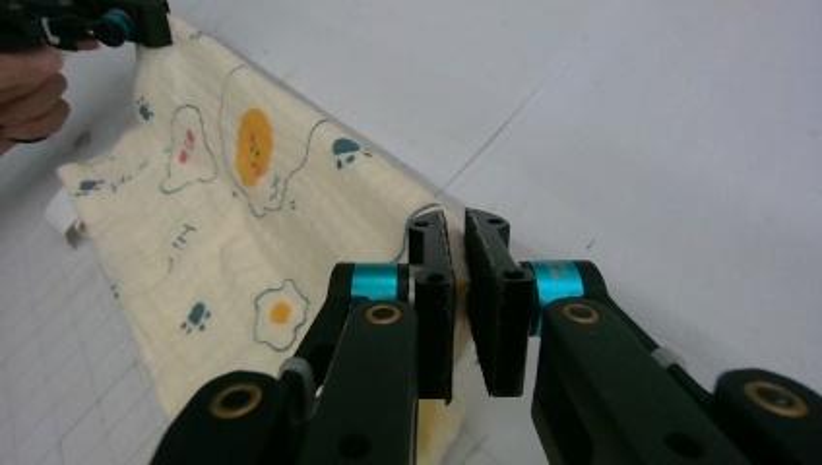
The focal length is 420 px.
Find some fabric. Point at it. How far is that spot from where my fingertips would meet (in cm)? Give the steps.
Where the fingertips would meet: at (443, 256), depth: about 11.2 cm
Fabric: at (237, 196), depth: about 22.1 cm
Forward = object depth - fingertip depth = 22.1 - 11.2 = 10.9 cm
Right of the fingertips: about -10.0 cm
Down from the fingertips: about -2.5 cm
Distance = sqrt(forward^2 + right^2 + down^2) = sqrt(10.9^2 + (-10.0)^2 + (-2.5)^2) = 15.0 cm
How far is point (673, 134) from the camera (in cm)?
14.6
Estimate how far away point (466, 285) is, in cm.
10.2
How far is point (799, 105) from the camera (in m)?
0.134
